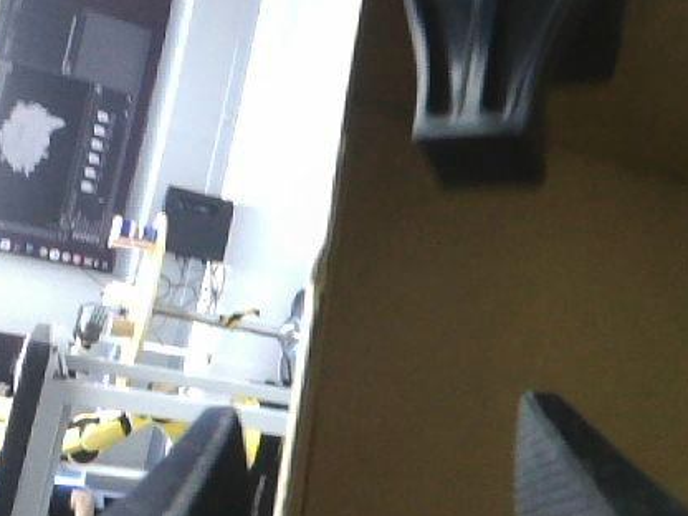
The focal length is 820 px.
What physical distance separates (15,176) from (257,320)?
1834 millimetres

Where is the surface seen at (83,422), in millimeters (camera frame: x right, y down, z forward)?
(-1002, 635, 3219)

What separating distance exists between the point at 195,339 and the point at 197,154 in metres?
1.14

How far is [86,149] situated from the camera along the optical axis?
4888 mm

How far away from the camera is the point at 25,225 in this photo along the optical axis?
4825 mm

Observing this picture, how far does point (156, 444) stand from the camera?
15.148 ft

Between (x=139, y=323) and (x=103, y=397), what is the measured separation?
1.54 metres

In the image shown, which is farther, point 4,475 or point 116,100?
point 116,100

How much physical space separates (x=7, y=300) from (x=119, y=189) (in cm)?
89.3

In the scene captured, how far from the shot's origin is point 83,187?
4.89 m

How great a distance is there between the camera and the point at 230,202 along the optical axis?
5.04 meters

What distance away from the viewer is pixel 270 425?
1.96 metres

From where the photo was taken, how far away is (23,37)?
4.75 metres

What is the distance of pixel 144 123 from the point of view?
4.98m

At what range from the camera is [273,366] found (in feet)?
12.16

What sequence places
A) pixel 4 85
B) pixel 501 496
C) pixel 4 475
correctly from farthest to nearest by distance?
pixel 4 85 > pixel 4 475 > pixel 501 496

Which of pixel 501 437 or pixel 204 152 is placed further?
pixel 204 152

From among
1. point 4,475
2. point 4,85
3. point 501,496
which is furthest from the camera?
point 4,85

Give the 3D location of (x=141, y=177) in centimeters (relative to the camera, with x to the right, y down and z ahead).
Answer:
(-121.9, -48.5, 497.6)

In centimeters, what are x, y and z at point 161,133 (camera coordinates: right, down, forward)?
(-110.6, -75.9, 499.7)

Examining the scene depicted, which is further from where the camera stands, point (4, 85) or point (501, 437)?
point (4, 85)

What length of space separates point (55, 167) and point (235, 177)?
1.03 m

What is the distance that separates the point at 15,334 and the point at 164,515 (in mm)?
5073
